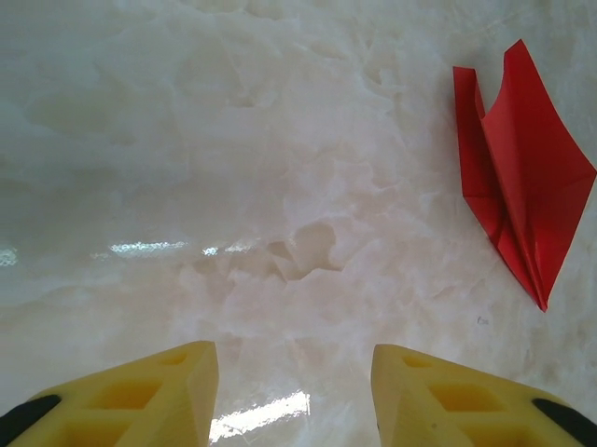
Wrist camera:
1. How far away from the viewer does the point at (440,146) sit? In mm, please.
241
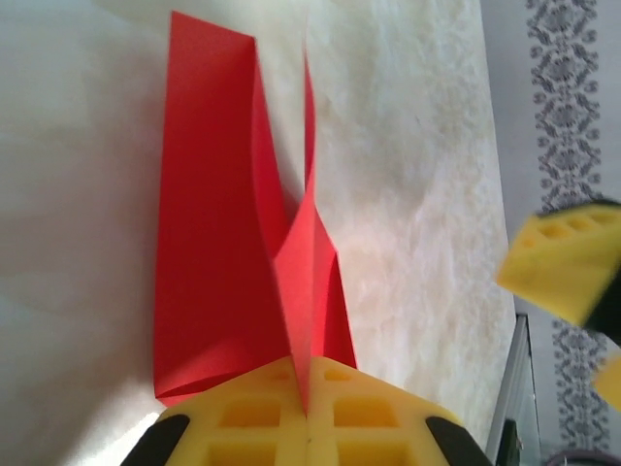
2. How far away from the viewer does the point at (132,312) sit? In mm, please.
95
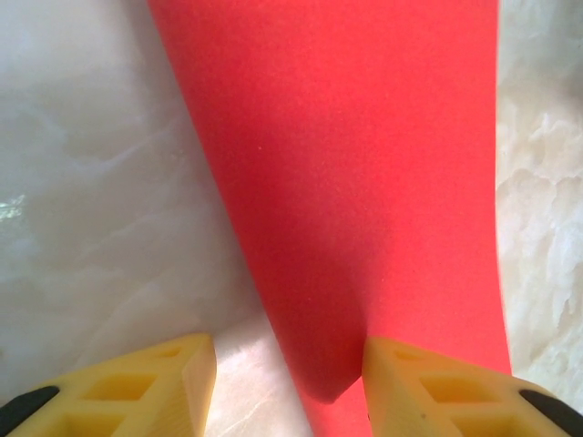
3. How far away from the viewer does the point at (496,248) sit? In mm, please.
138
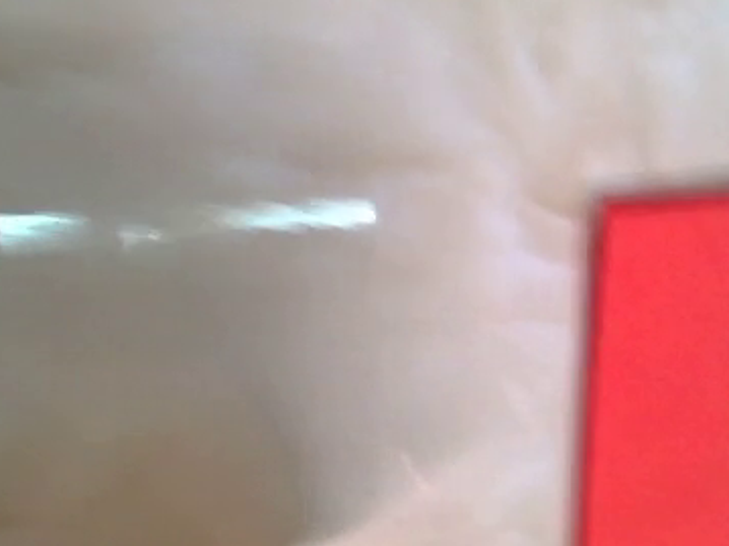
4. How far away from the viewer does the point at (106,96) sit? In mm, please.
81
